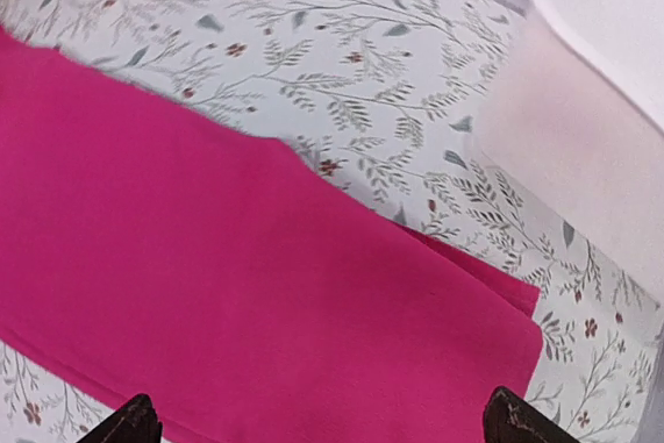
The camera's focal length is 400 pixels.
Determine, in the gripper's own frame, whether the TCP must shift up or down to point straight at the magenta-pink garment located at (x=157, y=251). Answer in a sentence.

In gripper coordinates, pointing straight at the magenta-pink garment located at (x=157, y=251) requires the gripper to move down.

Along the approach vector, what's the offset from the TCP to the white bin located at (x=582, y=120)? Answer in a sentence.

Looking down the gripper's axis, the fingertips are behind the white bin by 16.1 cm.

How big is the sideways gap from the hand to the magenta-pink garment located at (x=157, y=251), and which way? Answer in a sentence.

The arm's lateral step to align the jaws with the magenta-pink garment is 11.2 cm to the left.

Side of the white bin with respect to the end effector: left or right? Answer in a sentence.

To bring the tool in line with the white bin, nudge it right.

